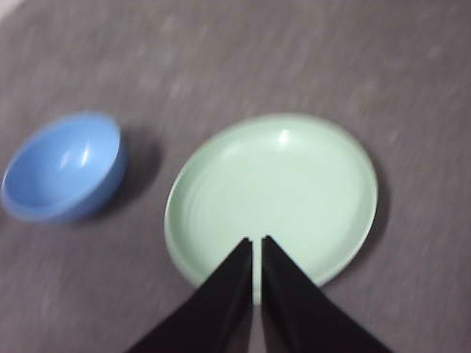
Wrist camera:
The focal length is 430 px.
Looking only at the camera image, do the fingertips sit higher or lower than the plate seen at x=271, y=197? Lower
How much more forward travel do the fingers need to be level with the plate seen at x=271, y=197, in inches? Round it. 11 in
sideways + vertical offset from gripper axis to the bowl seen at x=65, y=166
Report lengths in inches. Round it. Left by 9 in, down by 5 in
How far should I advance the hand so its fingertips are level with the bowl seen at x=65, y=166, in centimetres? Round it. 36 cm
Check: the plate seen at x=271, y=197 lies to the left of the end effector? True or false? False
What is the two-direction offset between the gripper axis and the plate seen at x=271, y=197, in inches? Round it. Right by 1 in, down by 5 in
